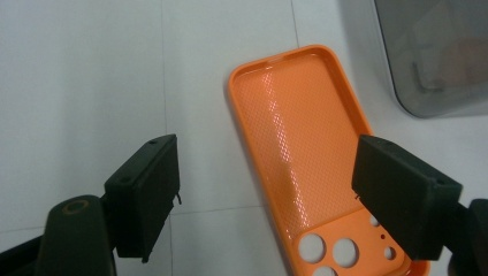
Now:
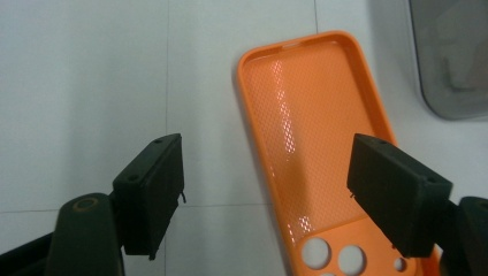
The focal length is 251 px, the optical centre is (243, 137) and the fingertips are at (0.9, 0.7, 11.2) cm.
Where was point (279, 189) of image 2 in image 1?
[273, 190]
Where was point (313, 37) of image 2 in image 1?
[295, 51]
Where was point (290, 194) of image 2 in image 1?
[284, 195]
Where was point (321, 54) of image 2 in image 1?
[303, 66]
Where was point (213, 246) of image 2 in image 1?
[212, 249]
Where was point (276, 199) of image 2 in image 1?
[271, 200]
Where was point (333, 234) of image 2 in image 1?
[326, 229]
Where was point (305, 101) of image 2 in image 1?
[292, 110]
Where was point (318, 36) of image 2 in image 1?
[299, 50]
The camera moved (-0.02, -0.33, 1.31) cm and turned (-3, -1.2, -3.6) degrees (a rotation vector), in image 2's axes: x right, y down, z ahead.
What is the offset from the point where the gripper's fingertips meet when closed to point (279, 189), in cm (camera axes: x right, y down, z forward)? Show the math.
Match in image 1: (273, 190)
Lens distortion: small, but the shift is too small to rely on once the turn is undone
Depth by eye ≈ 14.1 cm
Right of the camera = (x − centre x) × depth ÷ focal length = (279 − 243) × 14.1 ÷ 251 = 2.0 cm
Down from the camera = (y − centre y) × depth ÷ focal length = (189 − 137) × 14.1 ÷ 251 = 2.9 cm
Offset = (right, down, depth) − fingertips = (2.0, 2.9, 14.1) − (0.9, 0.7, 11.2) = (1.1, 2.2, 2.9) cm
Between the fingers? no
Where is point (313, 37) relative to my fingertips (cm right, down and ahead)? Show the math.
Match in image 1: (295, 51)
Lens distortion: small
Without the rotation = (295, 51) rotated by (3, 1.2, 3.6) degrees = (307, 39)
Disparity in x = 307 − 313 = -6 px, too small to triangulate
Depth by eye ≈ 14.7 cm
Right of the camera = (x − centre x) × depth ÷ focal length = (313 − 243) × 14.7 ÷ 251 = 4.1 cm
Down from the camera = (y − centre y) × depth ÷ focal length = (37 − 137) × 14.7 ÷ 251 = -5.9 cm
Offset = (right, down, depth) − fingertips = (4.1, -5.9, 14.7) − (0.9, 0.7, 11.2) = (3.2, -6.6, 3.5) cm
Between the fingers? no
